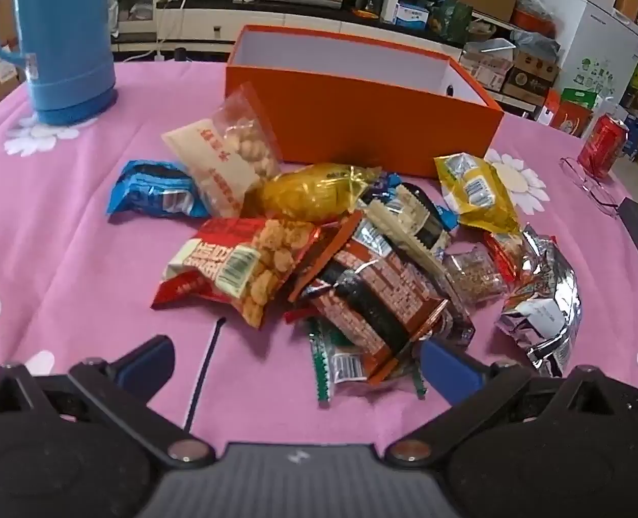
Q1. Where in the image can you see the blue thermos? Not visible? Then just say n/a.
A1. 60,11

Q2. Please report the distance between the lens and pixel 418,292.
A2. Approximately 21.8 cm.

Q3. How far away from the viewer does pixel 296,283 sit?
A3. Approximately 23.1 cm.

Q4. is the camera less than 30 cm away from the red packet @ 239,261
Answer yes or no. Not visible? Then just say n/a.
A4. Yes.

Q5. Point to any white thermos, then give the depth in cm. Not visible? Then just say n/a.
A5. n/a

